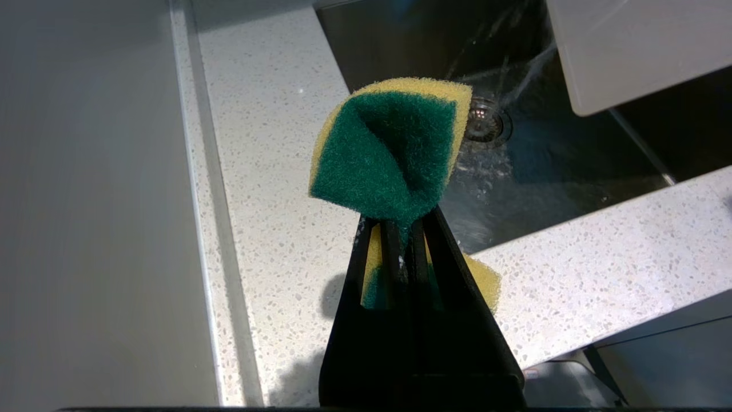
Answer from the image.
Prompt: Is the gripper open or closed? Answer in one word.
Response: Closed

Prompt: How far do you reckon the surface at (298, 50) is from the drain near (483, 123)?
Response: 38.6 cm.

Prompt: Is the surface at (303, 262) further away from the camera than the drain near (483, 123)?
Response: No.

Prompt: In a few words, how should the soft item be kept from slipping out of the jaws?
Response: Keep a firm, steady grip.

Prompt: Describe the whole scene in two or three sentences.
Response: A black gripper is pinching a green and yellow sponge above a speckled white countertop. Beyond it is a dark sink with water splashing near a round metal drain. A pale, flat panel covers part of the sink at the upper right.

